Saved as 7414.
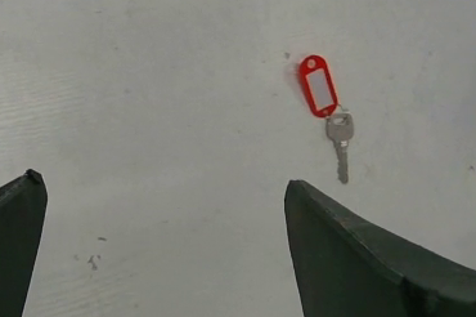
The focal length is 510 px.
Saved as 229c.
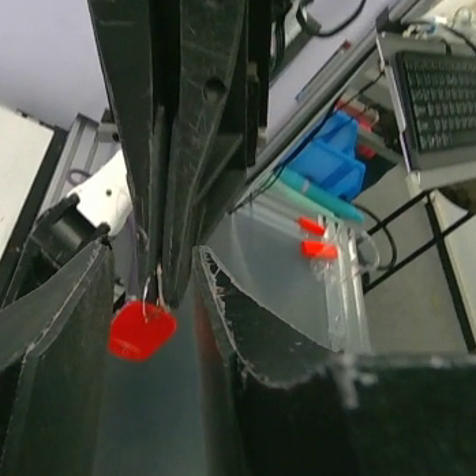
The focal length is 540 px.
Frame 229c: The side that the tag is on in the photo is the left.
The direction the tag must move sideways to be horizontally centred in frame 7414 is left.
